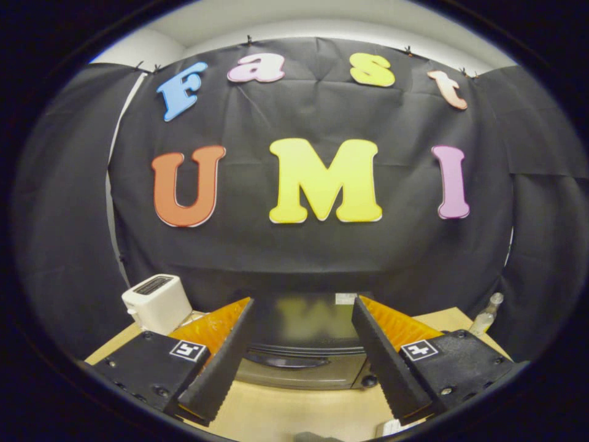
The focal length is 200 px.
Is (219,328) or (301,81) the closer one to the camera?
(219,328)

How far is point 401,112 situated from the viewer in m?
0.543

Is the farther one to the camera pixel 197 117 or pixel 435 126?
pixel 197 117

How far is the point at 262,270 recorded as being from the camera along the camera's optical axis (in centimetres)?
61.4

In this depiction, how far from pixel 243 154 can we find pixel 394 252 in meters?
0.618

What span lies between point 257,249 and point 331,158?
40.7cm

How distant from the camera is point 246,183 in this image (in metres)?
0.610

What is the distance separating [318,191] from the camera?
0.599 metres

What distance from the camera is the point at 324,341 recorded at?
250 mm

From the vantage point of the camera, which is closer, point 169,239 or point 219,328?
point 219,328

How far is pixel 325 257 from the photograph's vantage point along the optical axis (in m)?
0.601

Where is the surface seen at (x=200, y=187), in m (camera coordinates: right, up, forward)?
(-0.322, 0.131, 0.616)

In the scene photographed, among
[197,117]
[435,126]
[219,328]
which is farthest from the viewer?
[197,117]

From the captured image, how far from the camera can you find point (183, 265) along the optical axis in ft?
2.068

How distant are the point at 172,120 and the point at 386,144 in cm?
85.7

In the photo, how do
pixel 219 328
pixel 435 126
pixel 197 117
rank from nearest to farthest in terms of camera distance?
pixel 219 328
pixel 435 126
pixel 197 117

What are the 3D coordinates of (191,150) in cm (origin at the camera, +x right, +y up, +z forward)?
(-38.6, 29.9, 61.3)

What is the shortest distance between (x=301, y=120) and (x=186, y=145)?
43.5cm

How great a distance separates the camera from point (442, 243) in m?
0.555

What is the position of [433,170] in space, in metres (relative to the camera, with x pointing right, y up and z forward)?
(0.480, 0.204, 0.542)

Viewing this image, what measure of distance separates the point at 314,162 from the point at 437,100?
0.665 meters

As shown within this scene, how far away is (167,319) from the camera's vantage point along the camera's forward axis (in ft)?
1.382

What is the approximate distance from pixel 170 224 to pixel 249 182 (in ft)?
1.162
